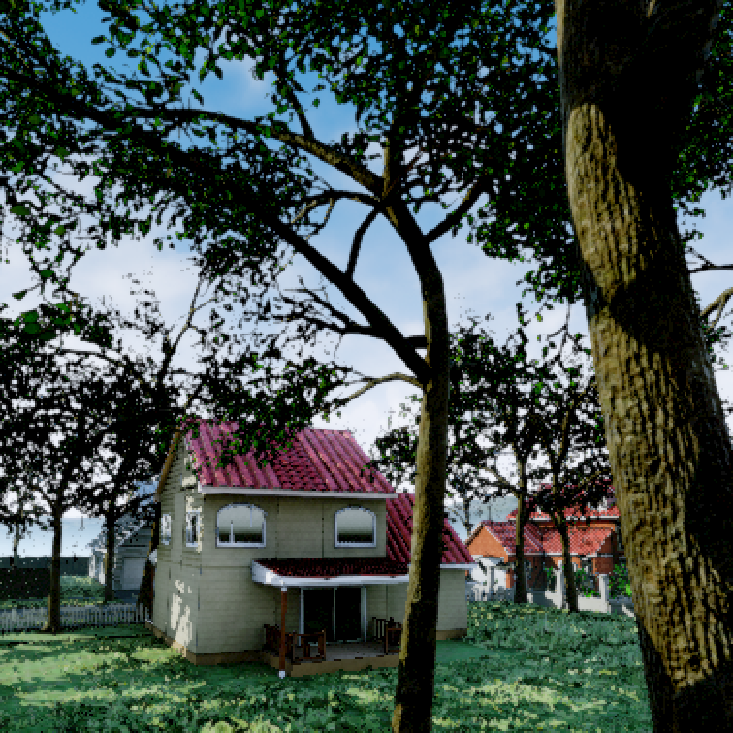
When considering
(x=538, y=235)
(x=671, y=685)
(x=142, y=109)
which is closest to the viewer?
(x=671, y=685)

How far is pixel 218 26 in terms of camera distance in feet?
32.9

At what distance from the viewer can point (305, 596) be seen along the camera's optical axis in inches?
958

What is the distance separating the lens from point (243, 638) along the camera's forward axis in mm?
22651

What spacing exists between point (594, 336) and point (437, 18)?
24.1ft

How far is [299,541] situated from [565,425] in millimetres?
18933

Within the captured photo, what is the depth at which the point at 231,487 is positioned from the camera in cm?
2326

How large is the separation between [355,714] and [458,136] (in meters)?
14.4

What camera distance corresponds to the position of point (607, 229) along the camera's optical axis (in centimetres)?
465

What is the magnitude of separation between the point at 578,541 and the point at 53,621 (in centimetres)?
4171

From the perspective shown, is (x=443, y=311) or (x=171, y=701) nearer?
(x=443, y=311)

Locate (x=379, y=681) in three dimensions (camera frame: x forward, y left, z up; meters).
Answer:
(19.63, -0.35, -10.07)

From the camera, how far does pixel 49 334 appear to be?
590 cm

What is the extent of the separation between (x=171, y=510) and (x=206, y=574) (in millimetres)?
6073

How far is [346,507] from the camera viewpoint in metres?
26.0

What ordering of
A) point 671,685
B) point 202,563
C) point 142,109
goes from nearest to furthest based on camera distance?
1. point 671,685
2. point 142,109
3. point 202,563

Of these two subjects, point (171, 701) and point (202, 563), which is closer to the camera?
point (171, 701)

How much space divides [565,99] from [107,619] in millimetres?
36829

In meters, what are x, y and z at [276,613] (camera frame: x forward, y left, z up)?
(23.48, 3.52, -9.52)

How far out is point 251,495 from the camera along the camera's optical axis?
24.1m

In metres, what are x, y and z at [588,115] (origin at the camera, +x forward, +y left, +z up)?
(4.85, -1.66, 1.90)

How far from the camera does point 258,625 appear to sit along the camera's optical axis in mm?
23049

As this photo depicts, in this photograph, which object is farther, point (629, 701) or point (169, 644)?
point (169, 644)
